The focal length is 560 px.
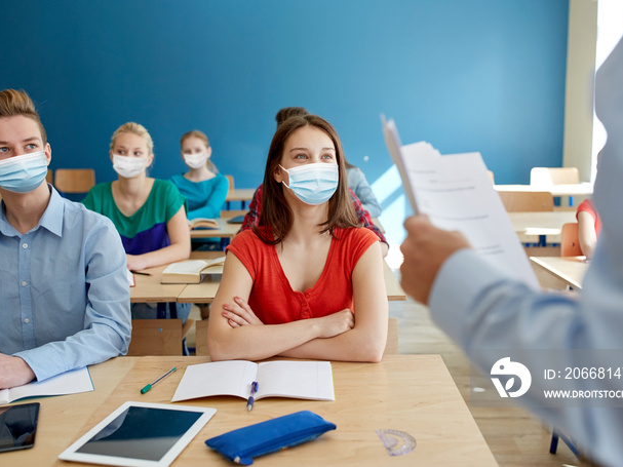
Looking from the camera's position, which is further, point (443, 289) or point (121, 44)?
point (121, 44)

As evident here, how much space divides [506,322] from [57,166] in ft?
23.7

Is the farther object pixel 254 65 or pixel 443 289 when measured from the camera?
pixel 254 65

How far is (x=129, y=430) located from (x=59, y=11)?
22.6 ft

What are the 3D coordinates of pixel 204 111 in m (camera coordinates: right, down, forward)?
(-1.30, -1.49, 6.78)

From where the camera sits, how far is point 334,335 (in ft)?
5.23

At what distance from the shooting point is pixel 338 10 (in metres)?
6.59

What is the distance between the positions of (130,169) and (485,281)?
289 centimetres

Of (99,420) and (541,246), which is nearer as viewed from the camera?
(99,420)

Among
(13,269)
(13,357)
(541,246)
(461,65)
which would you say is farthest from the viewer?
(461,65)

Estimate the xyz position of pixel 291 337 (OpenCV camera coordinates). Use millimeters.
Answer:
(-55, 291, 1563)

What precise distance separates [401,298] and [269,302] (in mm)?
703

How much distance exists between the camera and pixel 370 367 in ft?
4.93

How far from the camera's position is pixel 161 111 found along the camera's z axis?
268 inches

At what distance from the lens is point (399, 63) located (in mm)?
6620

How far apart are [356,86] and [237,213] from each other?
103 inches

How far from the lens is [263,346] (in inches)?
60.8

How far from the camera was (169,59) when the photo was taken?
6.74 metres

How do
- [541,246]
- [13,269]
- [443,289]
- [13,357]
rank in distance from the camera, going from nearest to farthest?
1. [443,289]
2. [13,357]
3. [13,269]
4. [541,246]

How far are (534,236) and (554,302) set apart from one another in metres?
3.39

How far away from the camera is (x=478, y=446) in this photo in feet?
3.57

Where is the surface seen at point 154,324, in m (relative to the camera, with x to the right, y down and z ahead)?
(-0.67, 0.39, 2.39)

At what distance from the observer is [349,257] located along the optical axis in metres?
1.80
